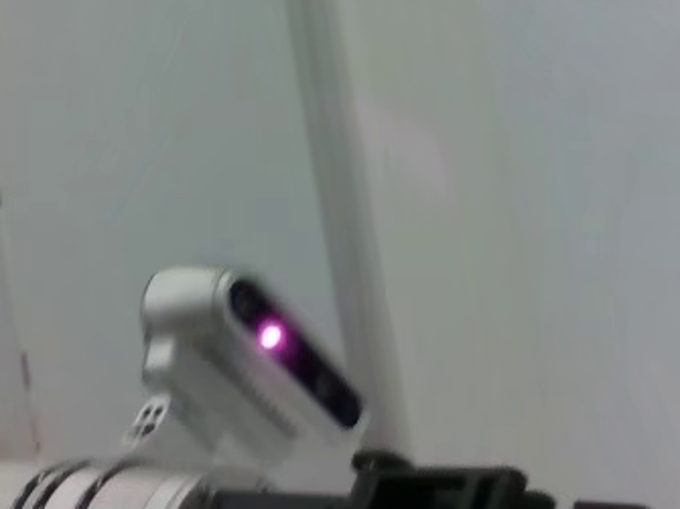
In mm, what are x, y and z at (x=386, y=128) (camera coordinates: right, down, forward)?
(47, -126, 1226)

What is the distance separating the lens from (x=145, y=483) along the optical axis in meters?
0.386

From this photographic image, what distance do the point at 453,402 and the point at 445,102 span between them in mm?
293

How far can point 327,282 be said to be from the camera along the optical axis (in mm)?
1401

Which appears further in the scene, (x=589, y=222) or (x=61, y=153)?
(x=61, y=153)

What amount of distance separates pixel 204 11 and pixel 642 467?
0.751m

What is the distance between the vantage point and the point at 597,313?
2.890 feet

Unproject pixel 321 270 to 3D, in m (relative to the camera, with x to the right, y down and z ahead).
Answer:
(-0.021, 0.019, 1.397)

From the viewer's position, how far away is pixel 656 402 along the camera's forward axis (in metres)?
0.831

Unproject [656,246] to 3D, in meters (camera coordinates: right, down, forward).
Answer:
(0.204, -0.005, 0.796)

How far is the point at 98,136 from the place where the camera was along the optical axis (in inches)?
53.39

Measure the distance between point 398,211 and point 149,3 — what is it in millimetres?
383

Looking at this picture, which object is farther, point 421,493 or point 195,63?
point 195,63

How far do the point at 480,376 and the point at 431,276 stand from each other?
0.391 ft

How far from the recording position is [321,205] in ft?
4.605

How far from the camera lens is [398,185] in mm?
1223

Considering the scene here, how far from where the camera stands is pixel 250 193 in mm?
1384

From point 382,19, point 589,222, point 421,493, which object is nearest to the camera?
point 421,493

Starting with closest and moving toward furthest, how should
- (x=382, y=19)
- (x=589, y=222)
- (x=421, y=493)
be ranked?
(x=421, y=493), (x=589, y=222), (x=382, y=19)

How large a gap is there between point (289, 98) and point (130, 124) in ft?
0.590

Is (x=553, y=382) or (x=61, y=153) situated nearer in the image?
(x=553, y=382)

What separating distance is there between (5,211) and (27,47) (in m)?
0.182

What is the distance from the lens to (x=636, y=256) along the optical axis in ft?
2.693
